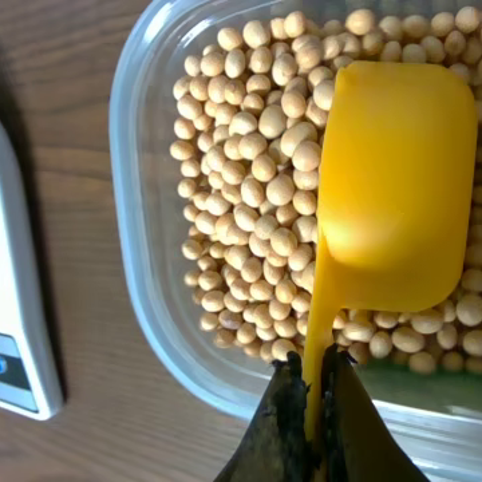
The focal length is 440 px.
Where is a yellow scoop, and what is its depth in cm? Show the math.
Pixel: (399, 142)
Edge pixels: (317, 247), (463, 259)
Size in pixels = sqrt((463 - 317)**2 + (259 - 247)**2) = 146 px
True size ~ 3.3 cm
Distance = focal length * true size / size in pixels = 440 * 3.3 / 146 = 9.9 cm
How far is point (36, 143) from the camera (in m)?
0.249
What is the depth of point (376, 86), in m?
0.096
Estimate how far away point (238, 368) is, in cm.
12.6
